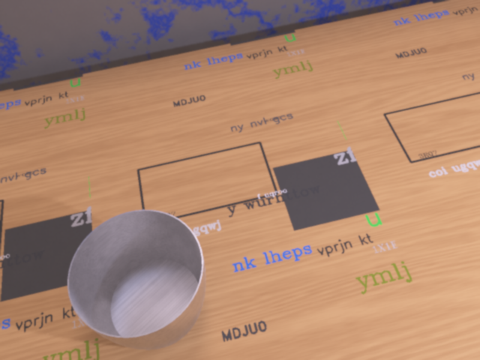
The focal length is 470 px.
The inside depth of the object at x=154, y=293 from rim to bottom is 0.101m.
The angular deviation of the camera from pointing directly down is 34°.
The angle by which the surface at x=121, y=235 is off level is 84°.
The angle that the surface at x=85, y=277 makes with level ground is 84°.
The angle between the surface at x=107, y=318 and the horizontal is 75°.
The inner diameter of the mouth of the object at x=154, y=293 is 0.142m.
